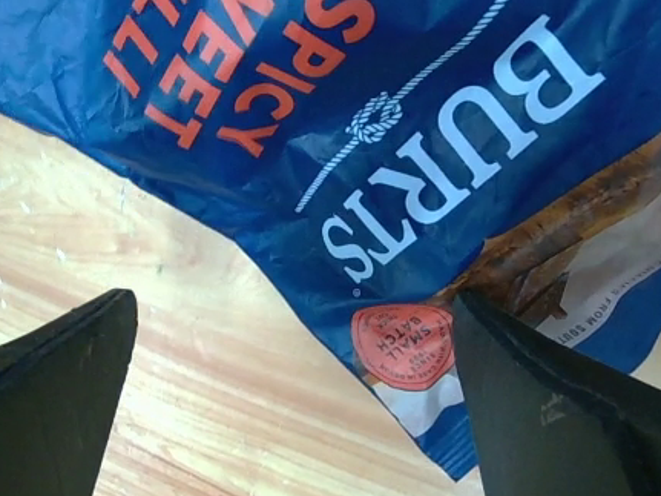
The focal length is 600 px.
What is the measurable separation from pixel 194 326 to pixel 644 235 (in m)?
0.14

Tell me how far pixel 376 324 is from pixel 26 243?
0.15 meters

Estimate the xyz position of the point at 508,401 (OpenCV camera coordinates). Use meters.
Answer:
(0.032, 0.028, 0.110)

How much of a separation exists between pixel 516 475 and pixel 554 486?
0.02 meters

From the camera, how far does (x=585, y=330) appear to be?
13.2 cm

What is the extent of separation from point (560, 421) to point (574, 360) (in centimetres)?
1.6

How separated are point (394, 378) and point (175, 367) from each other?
4.06 inches

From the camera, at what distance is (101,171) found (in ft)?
0.64

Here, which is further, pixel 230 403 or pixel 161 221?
pixel 230 403

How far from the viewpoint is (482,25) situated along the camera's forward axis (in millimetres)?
95

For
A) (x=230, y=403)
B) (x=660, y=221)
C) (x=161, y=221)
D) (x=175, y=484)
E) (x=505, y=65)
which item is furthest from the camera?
(x=175, y=484)

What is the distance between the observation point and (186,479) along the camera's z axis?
24.0 centimetres

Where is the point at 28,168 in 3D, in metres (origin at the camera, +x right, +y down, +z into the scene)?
(-0.107, -0.028, 0.207)

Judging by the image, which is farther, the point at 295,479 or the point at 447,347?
the point at 295,479

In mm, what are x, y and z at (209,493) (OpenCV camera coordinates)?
(-48, 97, 238)

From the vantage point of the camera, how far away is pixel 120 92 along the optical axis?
11.8 centimetres

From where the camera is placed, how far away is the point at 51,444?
0.339 ft

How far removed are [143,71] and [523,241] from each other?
0.270 feet

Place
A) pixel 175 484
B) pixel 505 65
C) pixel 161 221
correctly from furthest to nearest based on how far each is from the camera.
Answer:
pixel 175 484
pixel 161 221
pixel 505 65

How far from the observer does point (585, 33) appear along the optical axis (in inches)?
3.70

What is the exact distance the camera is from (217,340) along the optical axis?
0.675ft

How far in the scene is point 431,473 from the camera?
195 mm

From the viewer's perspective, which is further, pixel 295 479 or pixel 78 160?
pixel 295 479
